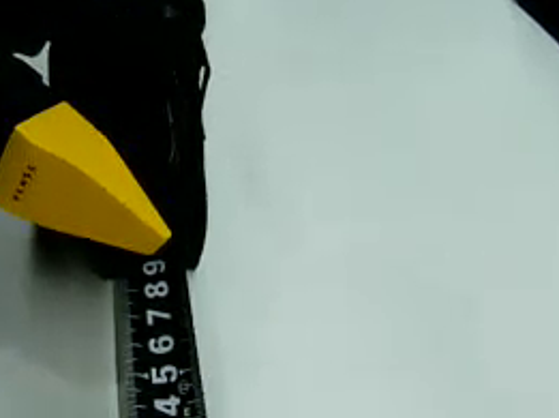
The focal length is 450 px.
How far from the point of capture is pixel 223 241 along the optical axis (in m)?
0.170

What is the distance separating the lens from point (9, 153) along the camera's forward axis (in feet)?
0.323

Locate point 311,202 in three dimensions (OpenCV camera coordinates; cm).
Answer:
(1.3, -0.3, 18.7)

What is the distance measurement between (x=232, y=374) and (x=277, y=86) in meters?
0.149

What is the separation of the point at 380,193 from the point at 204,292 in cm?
8.8

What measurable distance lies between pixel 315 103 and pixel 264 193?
0.217ft

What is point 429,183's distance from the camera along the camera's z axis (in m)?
0.204

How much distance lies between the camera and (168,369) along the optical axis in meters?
0.114

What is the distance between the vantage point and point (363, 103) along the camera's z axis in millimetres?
231

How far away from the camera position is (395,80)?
249mm

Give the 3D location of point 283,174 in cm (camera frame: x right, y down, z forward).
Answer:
(0.2, -1.5, 19.4)

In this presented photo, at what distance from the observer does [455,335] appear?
15.9 cm

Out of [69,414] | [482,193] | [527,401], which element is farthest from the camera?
[482,193]

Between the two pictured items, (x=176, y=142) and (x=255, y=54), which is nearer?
(x=176, y=142)

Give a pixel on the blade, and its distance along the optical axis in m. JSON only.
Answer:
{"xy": [161, 384], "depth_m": 0.111}

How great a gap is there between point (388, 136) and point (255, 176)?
0.240 ft

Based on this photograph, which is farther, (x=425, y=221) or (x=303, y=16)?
(x=303, y=16)

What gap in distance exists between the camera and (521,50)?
316 mm
